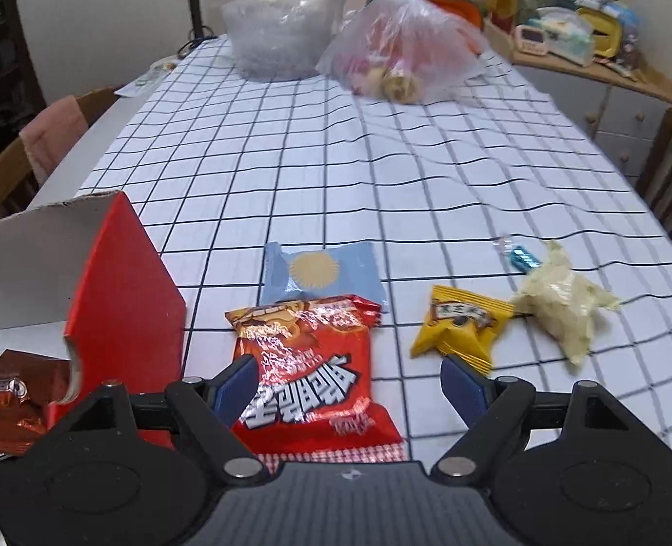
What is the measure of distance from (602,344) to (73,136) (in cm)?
91.3

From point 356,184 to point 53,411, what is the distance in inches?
11.93

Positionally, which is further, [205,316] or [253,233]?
[253,233]

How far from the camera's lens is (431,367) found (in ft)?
0.714

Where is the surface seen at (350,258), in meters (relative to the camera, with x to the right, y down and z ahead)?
(0.011, -0.011, 0.269)

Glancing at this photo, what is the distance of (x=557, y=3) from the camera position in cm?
64.1

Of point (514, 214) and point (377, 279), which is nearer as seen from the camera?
point (377, 279)

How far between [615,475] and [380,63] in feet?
1.651

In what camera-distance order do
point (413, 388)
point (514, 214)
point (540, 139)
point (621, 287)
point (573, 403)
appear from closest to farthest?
point (573, 403)
point (413, 388)
point (621, 287)
point (514, 214)
point (540, 139)

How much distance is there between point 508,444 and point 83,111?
88.0cm

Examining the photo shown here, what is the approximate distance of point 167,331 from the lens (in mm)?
211

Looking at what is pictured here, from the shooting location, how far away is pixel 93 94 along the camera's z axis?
0.595 metres

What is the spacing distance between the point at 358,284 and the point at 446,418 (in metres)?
0.109

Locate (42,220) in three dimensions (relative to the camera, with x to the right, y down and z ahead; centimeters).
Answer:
(-18.8, -3.3, 17.5)

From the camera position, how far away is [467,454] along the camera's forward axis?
0.196 ft

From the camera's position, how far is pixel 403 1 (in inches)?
14.70

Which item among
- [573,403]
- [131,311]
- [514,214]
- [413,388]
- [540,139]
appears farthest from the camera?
[540,139]

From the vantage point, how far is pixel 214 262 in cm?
28.3

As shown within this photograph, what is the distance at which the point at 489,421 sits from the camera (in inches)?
2.82

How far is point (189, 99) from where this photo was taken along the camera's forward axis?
0.523m

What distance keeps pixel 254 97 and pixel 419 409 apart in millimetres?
481

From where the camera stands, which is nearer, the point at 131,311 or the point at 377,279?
the point at 131,311

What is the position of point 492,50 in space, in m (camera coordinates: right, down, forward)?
(0.328, -0.474, 0.619)
